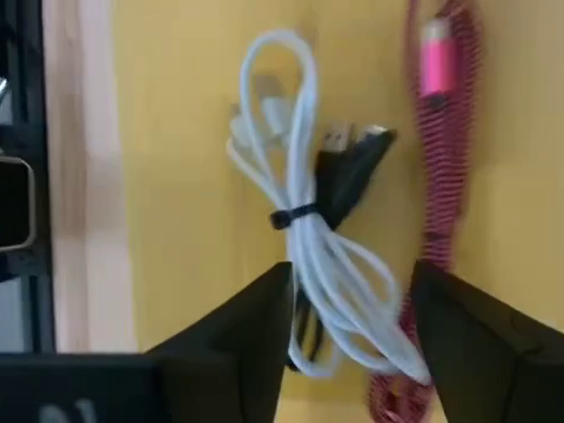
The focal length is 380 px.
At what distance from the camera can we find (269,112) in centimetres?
15.2

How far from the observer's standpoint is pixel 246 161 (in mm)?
158

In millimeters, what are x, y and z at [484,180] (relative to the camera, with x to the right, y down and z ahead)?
(82, -13, 147)

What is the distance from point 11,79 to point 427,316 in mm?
236

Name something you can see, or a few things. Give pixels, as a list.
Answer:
- white cable (289, 176)
- dark red cable (442, 141)
- black cable (350, 159)

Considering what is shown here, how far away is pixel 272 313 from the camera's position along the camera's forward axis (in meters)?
0.077

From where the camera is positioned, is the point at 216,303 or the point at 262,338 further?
the point at 216,303

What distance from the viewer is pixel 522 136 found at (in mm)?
142

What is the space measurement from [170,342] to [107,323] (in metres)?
0.165

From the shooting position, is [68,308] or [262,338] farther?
[68,308]

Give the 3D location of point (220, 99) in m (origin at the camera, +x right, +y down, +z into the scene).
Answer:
(-0.028, -0.052, 0.180)

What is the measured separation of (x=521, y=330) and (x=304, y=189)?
90mm

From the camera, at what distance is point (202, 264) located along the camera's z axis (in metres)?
0.188

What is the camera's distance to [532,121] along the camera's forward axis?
0.460 ft

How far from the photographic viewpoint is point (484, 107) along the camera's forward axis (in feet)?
0.476

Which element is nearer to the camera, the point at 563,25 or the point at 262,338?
the point at 262,338

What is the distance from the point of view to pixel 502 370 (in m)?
0.059

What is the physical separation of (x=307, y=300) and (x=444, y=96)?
89 millimetres
